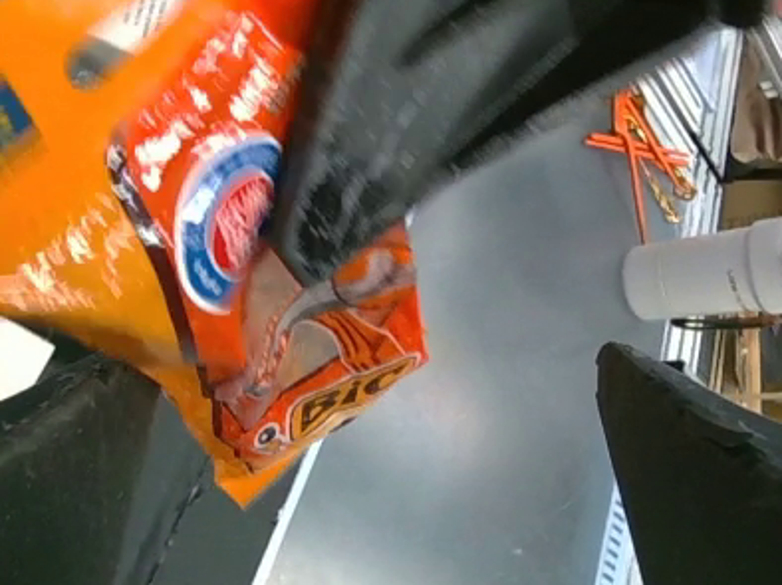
The lateral shift required before the jaws line up with the orange snack packet is 3 cm left.
The picture puts the orange snack packet at a depth of 9 cm.
